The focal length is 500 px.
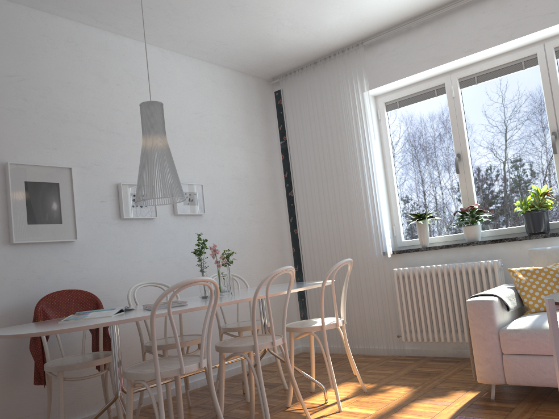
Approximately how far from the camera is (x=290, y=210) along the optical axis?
17.5 feet

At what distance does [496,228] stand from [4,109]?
3.82 meters

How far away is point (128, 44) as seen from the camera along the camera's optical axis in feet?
13.6

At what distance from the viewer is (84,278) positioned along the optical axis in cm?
354

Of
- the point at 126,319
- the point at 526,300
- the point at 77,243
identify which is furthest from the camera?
the point at 77,243

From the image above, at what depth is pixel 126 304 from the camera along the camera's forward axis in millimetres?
3764

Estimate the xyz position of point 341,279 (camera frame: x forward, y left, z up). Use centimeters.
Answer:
(481, -59, -67)

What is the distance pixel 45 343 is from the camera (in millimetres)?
3002

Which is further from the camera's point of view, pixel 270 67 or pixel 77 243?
pixel 270 67

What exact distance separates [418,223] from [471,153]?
0.76 meters

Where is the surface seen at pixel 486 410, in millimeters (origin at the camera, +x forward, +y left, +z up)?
(2762, -1149, -1117)

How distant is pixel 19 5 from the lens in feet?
11.5

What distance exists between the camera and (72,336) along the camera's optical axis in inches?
135

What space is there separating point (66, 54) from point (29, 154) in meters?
0.84

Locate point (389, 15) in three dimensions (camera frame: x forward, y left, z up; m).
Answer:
(4.28, -0.93, 1.64)

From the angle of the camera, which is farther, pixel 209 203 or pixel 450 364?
pixel 209 203

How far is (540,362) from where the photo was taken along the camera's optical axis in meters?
2.71

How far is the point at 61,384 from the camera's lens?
2775 mm

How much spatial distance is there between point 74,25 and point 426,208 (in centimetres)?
329

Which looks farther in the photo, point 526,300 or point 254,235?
point 254,235

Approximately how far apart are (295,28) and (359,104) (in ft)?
2.99

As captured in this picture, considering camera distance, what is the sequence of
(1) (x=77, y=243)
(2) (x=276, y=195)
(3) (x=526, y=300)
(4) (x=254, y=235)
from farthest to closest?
(2) (x=276, y=195), (4) (x=254, y=235), (1) (x=77, y=243), (3) (x=526, y=300)

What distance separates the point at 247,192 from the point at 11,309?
2396 mm
